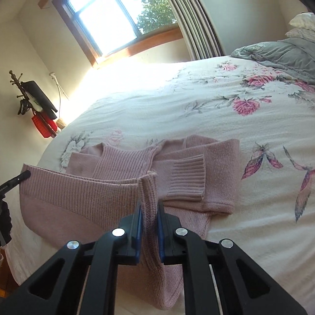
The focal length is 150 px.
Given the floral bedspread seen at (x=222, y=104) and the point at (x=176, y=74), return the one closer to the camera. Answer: the floral bedspread seen at (x=222, y=104)
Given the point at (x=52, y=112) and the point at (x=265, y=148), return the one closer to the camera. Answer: the point at (x=265, y=148)
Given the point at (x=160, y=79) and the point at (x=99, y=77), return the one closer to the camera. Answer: the point at (x=160, y=79)
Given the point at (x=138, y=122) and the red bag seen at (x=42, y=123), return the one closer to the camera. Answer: the point at (x=138, y=122)
